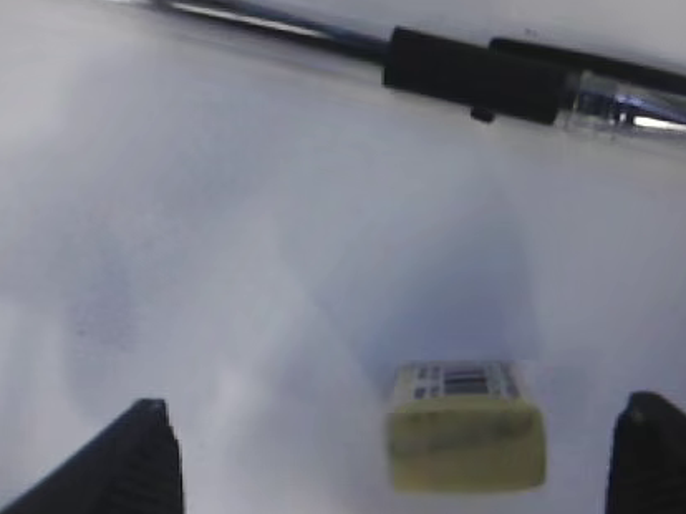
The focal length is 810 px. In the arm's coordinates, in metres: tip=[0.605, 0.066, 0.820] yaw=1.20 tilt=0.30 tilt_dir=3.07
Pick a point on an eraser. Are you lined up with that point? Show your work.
Eraser: at (469, 426)
Going straight down, the gripper lands at: (390, 420)
Error right in the image ≈ 0.012 m
Error up in the image ≈ 0.002 m
Image right, in the arm's axes = (cos(yaw), sin(yaw)) = (cos(1.20), sin(1.20)) = (0.362, 0.932)
Image up, in the arm's axes = (-sin(yaw), cos(yaw)) = (-0.932, 0.362)
Move = error right × image right + error up × image up = 0.012 × (0.362, 0.932) + 0.002 × (-0.932, 0.362) = (0.002, 0.012) m
Target = tip + move = (0.605, 0.066) + (0.002, 0.012) = (0.607, 0.078) m
Length of the move = √(0.002² + 0.012²) = 0.012 m
Lined up (within 0.02 m)? 0.012 < 0.02, so yes
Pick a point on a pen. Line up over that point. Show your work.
Pen: at (363, 43)
Going straight down, the gripper lands at: (390, 420)
Error right in the image ≈ -0.006 m
Error up in the image ≈ 0.058 m
Image right, in the arm's axes = (cos(yaw), sin(yaw)) = (cos(1.20), sin(1.20)) = (0.362, 0.932)
Image up, in the arm's axes = (-sin(yaw), cos(yaw)) = (-0.932, 0.362)
Move = error right × image right + error up × image up = -0.006 × (0.362, 0.932) + 0.058 × (-0.932, 0.362) = (-0.056, 0.015) m
Target = tip + move = (0.605, 0.066) + (-0.056, 0.015) = (0.549, 0.081) m
Length of the move = √((-0.056)² + 0.015²) = 0.058 m
Lined up before the move (within 0.02 m)? 0.058 ≥ 0.02, so no
